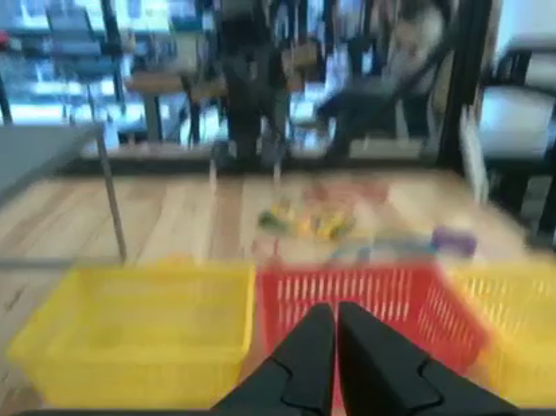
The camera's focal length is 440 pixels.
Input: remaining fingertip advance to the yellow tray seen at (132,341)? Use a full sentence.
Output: Projected onto the approach axis, the distance from the fingertips to the yellow tray seen at (132,341) comes to 0.215m.
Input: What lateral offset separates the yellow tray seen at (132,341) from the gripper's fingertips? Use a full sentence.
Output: With respect to the gripper tips, the lateral displacement of the yellow tray seen at (132,341) is 0.149m to the left.
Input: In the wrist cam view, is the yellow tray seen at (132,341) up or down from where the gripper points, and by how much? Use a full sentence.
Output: On the wrist cam picture, the yellow tray seen at (132,341) is away from where the fingers aim, vertically, by 0.143m down.
